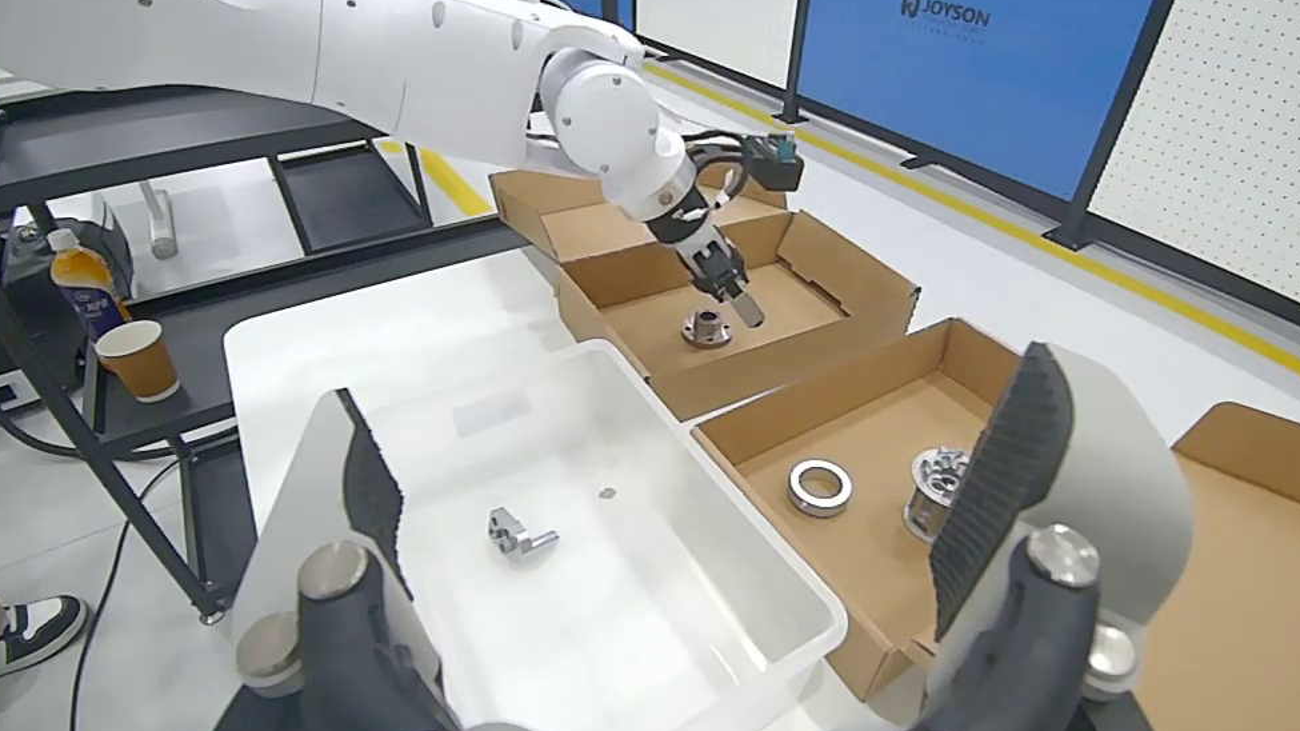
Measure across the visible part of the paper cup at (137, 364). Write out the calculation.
Actual size ~ 11.2 cm
Edge pixels: (122, 322), (151, 403)
Size in pixels = sqrt((151 - 122)**2 + (403 - 322)**2) = 86 px
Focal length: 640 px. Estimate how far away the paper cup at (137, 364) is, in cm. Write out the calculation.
Distance = focal length * actual size / size in pixels = 640 * 11.2 / 86 = 83.3 cm
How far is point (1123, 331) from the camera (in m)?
1.563
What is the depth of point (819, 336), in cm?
62.4
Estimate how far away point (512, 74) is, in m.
0.405
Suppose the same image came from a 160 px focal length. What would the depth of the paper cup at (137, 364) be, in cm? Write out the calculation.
Distance = focal length * actual size / size in pixels = 160 * 11.2 / 86 = 20.8 cm
